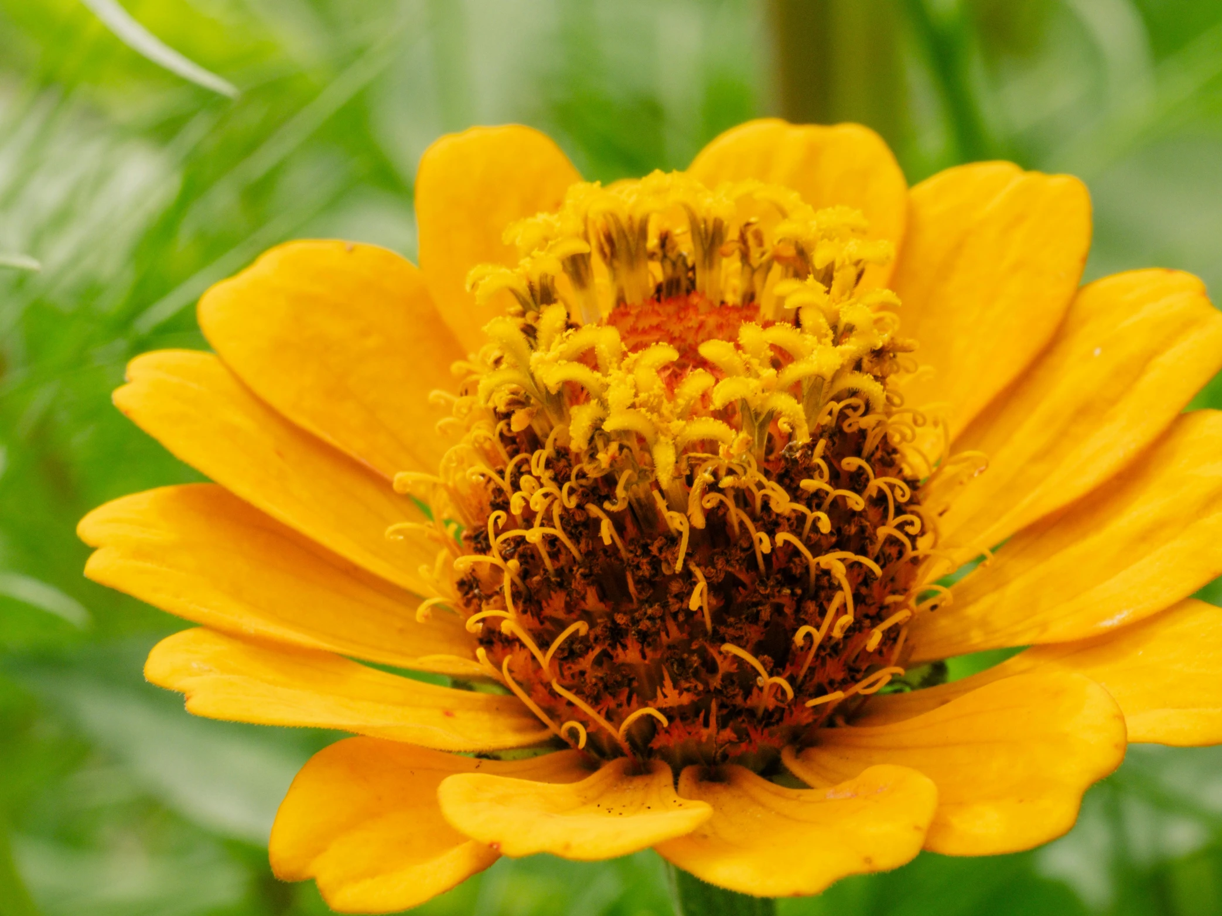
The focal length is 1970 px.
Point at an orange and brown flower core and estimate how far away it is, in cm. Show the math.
Position in the image: (687, 475)
Edge pixels: (683, 764), (687, 178)
Size in pixels = sqrt((687 - 683)^2 + (764 - 178)^2) = 586 px
True size: about 2.6 cm
Depth = focal length * true size / size in pixels = 1970 * 2.6 / 586 = 8.7 cm
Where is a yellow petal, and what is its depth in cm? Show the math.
Position in the image: (331, 694)
Edge pixels: (149, 660), (548, 735)
Size in pixels = sqrt((548 - 149)^2 + (735 - 660)^2) = 406 px
True size: about 1.7 cm
Depth = focal length * true size / size in pixels = 1970 * 1.7 / 406 = 8.2 cm
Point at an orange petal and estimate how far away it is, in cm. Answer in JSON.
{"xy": [1139, 677], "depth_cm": 7.9}
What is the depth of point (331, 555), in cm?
9.2
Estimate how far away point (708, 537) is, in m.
0.086
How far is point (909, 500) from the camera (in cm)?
9.2
